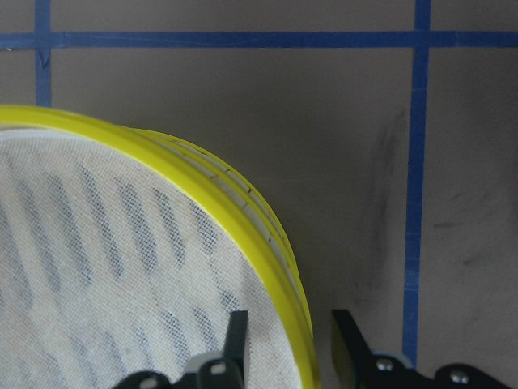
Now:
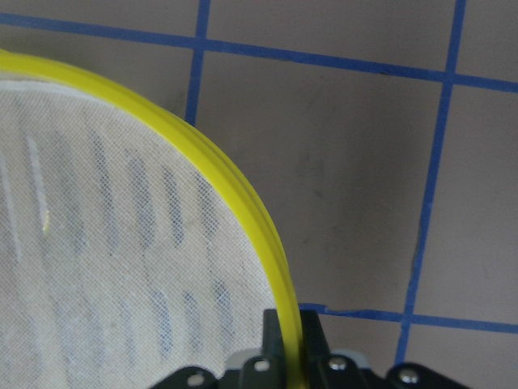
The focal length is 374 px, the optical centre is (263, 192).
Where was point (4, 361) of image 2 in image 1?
out of view
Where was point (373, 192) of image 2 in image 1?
out of view
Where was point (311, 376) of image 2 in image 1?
on the gripper
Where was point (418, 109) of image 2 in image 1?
out of view
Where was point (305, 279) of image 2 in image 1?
out of view
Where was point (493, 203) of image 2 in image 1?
out of view
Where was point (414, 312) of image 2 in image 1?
out of view
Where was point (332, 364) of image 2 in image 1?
on the gripper
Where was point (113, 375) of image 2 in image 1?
out of view
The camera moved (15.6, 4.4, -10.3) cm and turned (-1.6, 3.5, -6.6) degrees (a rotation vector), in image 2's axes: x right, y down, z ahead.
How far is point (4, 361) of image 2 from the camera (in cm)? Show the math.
Same point in image 1: out of view, so can't triangulate
Depth ≈ 16.9 cm
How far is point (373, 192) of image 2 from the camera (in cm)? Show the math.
Same point in image 1: out of view, so can't triangulate
Depth ≈ 36.0 cm
